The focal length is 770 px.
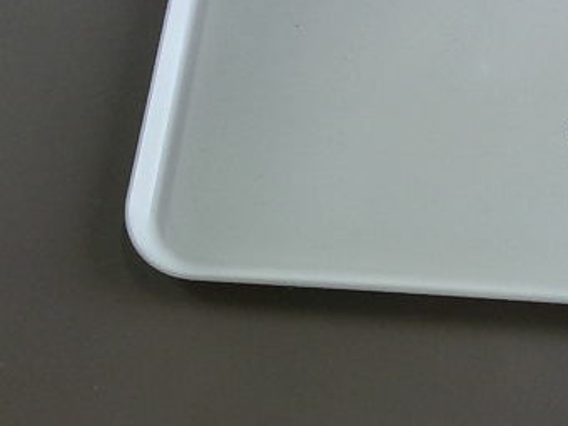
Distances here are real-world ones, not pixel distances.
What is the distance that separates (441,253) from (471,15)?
11.6 centimetres

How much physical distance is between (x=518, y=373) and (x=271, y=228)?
0.392ft

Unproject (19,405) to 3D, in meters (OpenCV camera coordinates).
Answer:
(-0.110, 0.080, 0.336)

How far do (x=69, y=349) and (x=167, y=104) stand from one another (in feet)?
0.388

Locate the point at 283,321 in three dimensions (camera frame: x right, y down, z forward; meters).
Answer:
(0.000, 0.045, 0.323)

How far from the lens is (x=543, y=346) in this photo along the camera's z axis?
0.296 meters

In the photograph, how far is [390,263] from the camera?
320 mm

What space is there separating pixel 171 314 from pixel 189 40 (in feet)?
0.440

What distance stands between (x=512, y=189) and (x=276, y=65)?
0.125m

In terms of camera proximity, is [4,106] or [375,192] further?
[4,106]

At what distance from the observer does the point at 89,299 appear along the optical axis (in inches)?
13.62

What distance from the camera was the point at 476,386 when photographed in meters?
0.297

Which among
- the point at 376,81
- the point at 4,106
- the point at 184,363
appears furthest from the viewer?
the point at 4,106

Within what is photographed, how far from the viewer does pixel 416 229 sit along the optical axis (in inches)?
12.72

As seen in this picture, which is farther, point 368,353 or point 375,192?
point 375,192

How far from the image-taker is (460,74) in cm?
34.3

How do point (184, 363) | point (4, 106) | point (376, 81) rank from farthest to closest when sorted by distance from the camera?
point (4, 106), point (376, 81), point (184, 363)

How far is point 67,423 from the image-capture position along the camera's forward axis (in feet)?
1.079

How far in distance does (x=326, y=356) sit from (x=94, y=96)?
0.567 ft

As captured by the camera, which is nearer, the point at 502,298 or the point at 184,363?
the point at 502,298

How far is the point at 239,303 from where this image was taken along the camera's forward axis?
33.1 cm

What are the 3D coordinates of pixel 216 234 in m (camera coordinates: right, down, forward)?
(-0.029, 0.009, 0.342)

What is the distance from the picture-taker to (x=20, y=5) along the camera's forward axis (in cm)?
41.3
